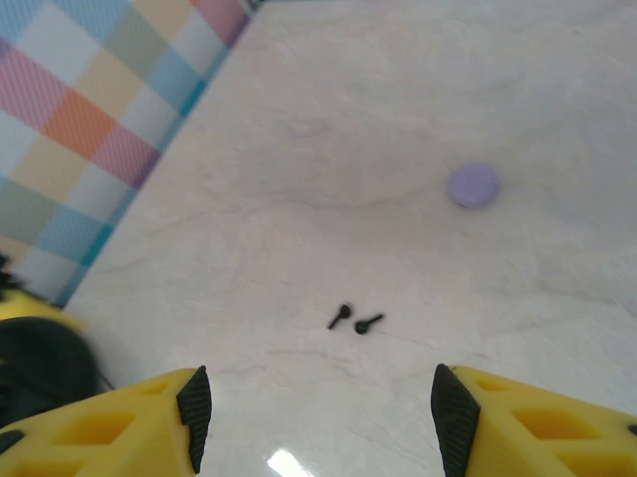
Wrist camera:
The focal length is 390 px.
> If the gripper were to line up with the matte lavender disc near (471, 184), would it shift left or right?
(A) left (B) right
(B)
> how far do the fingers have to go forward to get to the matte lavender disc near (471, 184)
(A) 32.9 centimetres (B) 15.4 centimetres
(A)
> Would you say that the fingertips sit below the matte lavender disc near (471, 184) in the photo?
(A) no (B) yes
(B)
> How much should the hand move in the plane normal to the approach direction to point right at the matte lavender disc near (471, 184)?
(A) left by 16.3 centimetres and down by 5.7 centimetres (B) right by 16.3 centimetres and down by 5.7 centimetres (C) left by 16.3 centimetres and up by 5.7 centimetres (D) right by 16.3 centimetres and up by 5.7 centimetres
(B)
